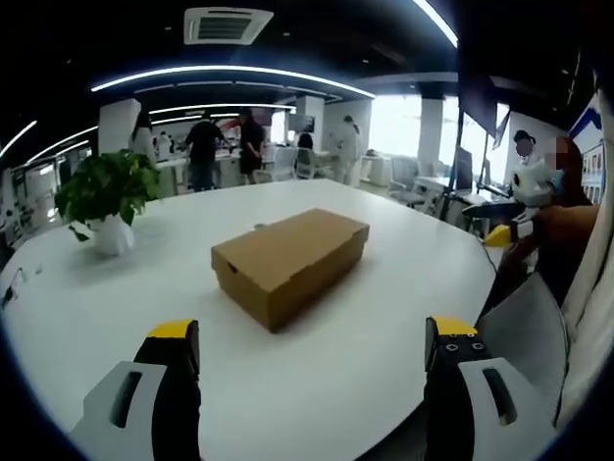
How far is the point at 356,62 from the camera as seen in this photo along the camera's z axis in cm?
330.4

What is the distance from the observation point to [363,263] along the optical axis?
0.479m

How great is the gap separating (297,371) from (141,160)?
664mm

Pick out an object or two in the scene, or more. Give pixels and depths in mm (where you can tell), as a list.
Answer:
- potted green plant (107, 198)
- big white table (363, 359): 245 mm
- brown cardboard shoe box (289, 261): 314 mm

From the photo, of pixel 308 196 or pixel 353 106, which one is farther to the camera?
pixel 353 106

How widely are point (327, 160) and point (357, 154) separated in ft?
2.037

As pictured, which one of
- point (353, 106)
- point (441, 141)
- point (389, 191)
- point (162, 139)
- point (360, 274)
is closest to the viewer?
point (360, 274)

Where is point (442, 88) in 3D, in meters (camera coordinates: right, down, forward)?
(2.917, -3.079, 2.963)

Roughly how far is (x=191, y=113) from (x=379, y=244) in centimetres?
672.8

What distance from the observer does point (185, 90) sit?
12.595 ft

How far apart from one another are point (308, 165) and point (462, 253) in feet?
8.864

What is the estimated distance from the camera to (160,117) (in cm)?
433.5

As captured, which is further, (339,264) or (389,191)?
(389,191)

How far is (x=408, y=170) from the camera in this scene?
2.778 metres

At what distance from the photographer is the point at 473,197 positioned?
2.774 ft

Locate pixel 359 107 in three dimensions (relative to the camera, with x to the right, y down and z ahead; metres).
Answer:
(1.537, -3.658, 5.243)

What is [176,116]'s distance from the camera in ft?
15.181

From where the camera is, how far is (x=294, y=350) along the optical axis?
0.261 metres
